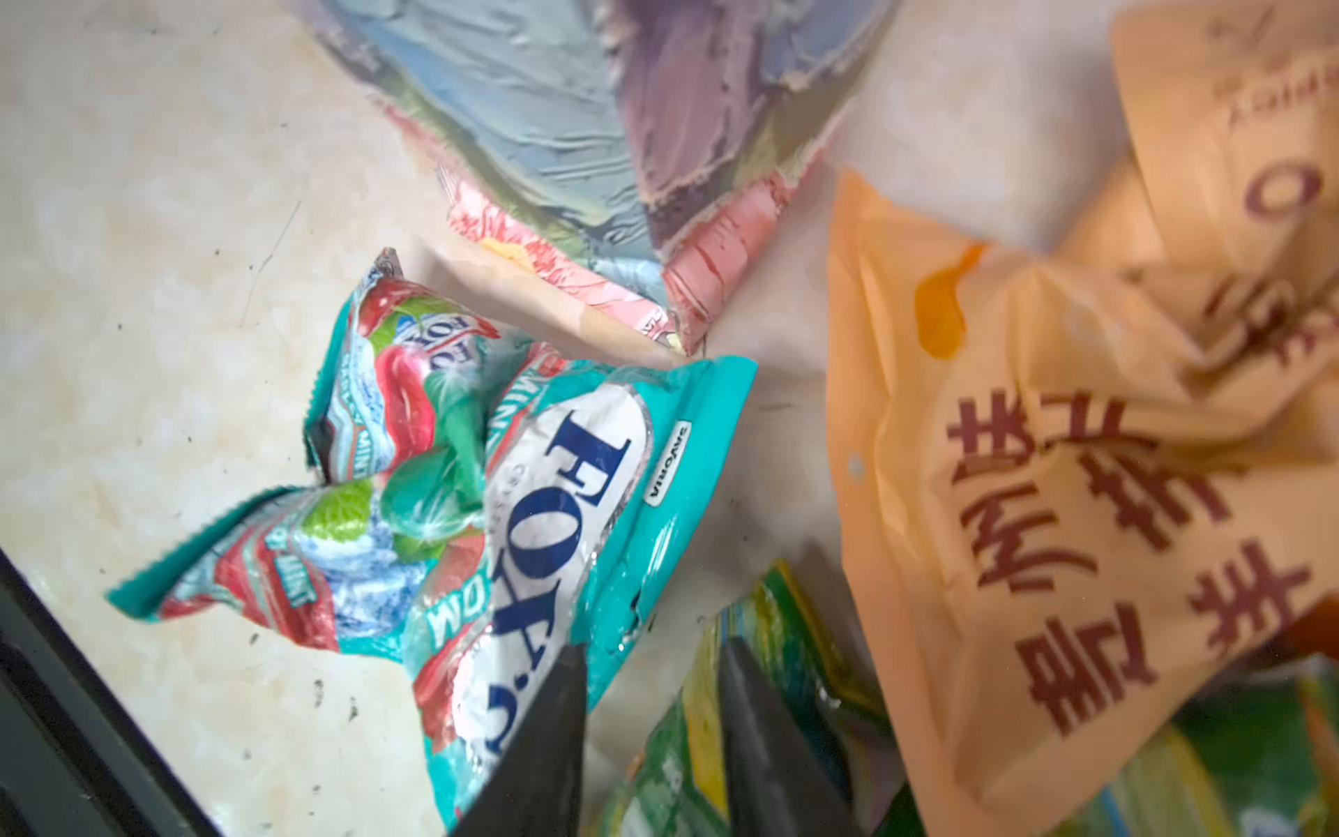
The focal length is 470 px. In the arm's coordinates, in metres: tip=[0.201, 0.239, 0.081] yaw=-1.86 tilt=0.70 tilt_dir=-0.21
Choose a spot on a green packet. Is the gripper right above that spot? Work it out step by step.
Green packet: pixel (848, 710)
Spot straight below the gripper: (659, 601)
Error right in the picture ~ 0.054 m
Error up in the picture ~ -0.023 m
Picture right, in the arm's axes = (cos(yaw), sin(yaw)) = (cos(-1.86), sin(-1.86)) = (-0.285, -0.958)
Picture up, in the arm's axes = (-sin(yaw), cos(yaw)) = (0.958, -0.285)
Move = error right * picture right + error up * picture up = 0.054 * (-0.285, -0.958) + (-0.023) * (0.958, -0.285) = (-0.037, -0.045) m
Target = tip + move = (0.201, 0.239) + (-0.037, -0.045) = (0.164, 0.194) m
Length of the move = sqrt((-0.037)**2 + (-0.045)**2) = 0.058 m
Lined up (within 0.02 m)? 0.058 >= 0.02, so no
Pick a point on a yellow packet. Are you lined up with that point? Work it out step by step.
Yellow packet: pixel (1085, 480)
Spot straight below the gripper: (659, 601)
Error right in the picture ~ 0.114 m
Error up in the picture ~ 0.035 m
Picture right, in the arm's axes = (cos(yaw), sin(yaw)) = (cos(-1.86), sin(-1.86)) = (-0.285, -0.958)
Picture up, in the arm's axes = (-sin(yaw), cos(yaw)) = (0.958, -0.285)
Move = error right * picture right + error up * picture up = 0.114 * (-0.285, -0.958) + 0.035 * (0.958, -0.285) = (0.001, -0.119) m
Target = tip + move = (0.201, 0.239) + (0.001, -0.119) = (0.202, 0.120) m
Length of the move = sqrt(0.001**2 + (-0.119)**2) = 0.119 m
Lined up (within 0.02 m)? 0.119 >= 0.02, so no
